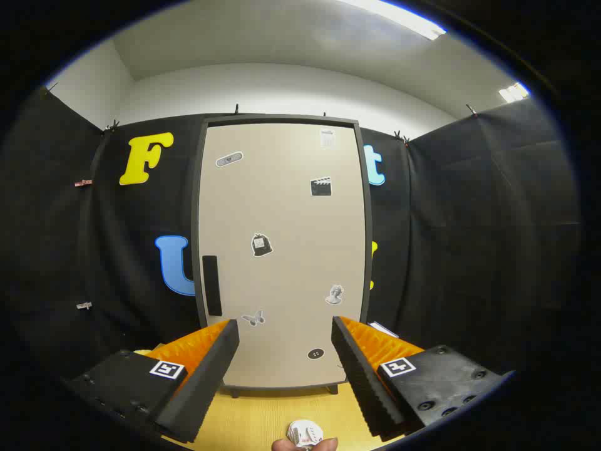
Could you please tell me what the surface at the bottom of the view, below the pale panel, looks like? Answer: It is a light yellowish-brown surface that looks like wood.
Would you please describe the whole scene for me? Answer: A tall pale panel with a dark frame and a black handle stands in front of black fabric, with several small grey stickers on its face. Colourful letter shapes can be seen on the fabric to either side. In the foreground are the gripper's jaws, and some fingertips hold a small round white item at the bottom.
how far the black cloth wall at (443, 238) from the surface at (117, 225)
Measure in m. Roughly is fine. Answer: Around 1.56 m
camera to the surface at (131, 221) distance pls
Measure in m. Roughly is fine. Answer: Around 0.69 m
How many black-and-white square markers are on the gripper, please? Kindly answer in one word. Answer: Two
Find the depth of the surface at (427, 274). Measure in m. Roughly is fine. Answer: Around 0.92 m
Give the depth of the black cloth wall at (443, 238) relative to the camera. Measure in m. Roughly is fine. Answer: Around 0.84 m
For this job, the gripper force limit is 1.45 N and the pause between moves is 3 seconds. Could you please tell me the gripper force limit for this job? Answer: 1.45 N
